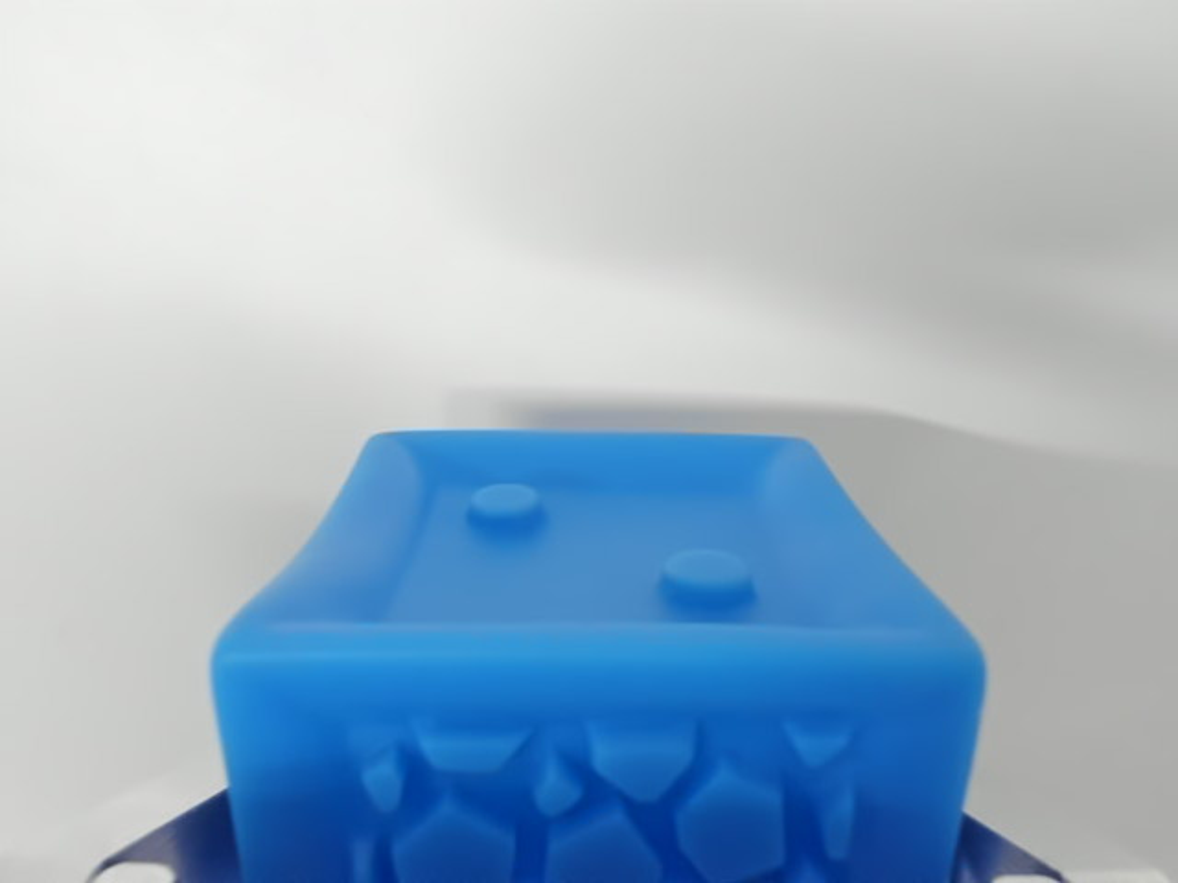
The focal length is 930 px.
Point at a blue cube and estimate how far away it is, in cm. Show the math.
Pixel: (549, 657)
Edge pixels: (216, 656), (980, 656)
Size in the image = 980 - 216 = 764 px
True size ≈ 5.8 cm
Distance from the camera = focal length * true size / size in the image = 930 * 5.8 / 764 = 7.1 cm
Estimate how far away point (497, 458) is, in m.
0.10
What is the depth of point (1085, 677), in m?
0.15
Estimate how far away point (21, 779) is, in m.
0.15
